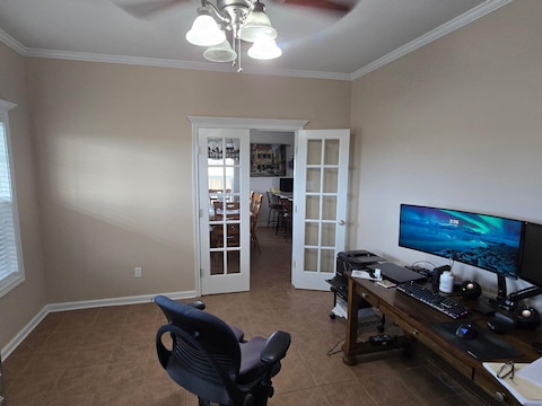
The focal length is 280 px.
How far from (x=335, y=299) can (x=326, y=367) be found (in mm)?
830

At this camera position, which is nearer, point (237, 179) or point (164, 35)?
point (164, 35)

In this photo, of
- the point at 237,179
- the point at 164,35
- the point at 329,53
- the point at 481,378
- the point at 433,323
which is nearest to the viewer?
the point at 481,378

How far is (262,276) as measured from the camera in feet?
13.2

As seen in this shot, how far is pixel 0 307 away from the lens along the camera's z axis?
2.21 m

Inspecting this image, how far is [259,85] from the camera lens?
3.26m

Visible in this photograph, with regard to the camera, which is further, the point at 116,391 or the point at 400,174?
the point at 400,174

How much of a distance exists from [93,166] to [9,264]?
113 cm

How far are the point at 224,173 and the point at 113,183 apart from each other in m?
1.18

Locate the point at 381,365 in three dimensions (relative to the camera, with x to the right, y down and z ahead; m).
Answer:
(0.86, 1.28, 2.26)

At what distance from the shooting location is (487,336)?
1.46m

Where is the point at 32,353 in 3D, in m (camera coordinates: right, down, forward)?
(-1.98, 1.25, 2.29)

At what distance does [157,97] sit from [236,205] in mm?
1470

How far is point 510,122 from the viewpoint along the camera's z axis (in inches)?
73.3

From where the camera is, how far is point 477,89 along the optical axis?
6.76ft

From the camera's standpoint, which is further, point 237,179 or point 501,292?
point 237,179

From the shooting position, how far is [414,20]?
2180 mm

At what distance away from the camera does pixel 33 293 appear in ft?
8.84

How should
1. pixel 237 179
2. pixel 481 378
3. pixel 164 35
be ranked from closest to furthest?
pixel 481 378 → pixel 164 35 → pixel 237 179

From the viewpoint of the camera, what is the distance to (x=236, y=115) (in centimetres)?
323

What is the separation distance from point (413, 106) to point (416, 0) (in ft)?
3.02

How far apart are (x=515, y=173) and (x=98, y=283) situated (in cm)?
382

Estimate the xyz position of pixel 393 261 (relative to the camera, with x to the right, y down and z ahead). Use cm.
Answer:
(122, 58, 289)
